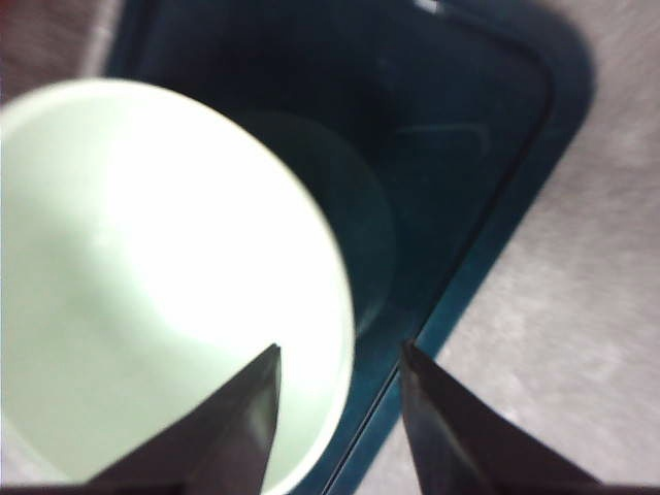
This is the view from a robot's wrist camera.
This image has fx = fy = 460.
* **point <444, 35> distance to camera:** 15.1 cm
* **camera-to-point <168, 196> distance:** 15.5 cm
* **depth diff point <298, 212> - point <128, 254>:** -5.6 cm
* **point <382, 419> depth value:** 18.3 cm
